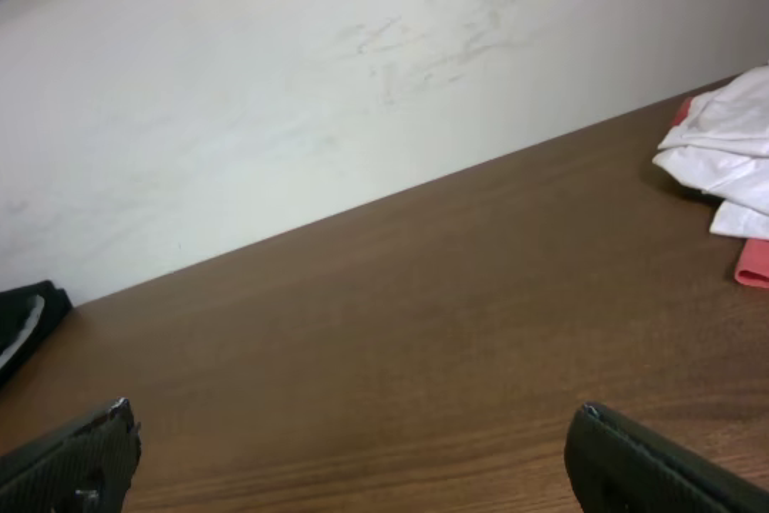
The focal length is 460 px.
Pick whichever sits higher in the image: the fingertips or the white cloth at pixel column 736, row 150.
the white cloth at pixel column 736, row 150
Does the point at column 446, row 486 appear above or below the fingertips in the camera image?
below
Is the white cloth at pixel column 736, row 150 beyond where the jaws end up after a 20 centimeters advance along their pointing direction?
yes
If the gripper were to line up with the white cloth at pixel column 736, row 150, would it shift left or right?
right
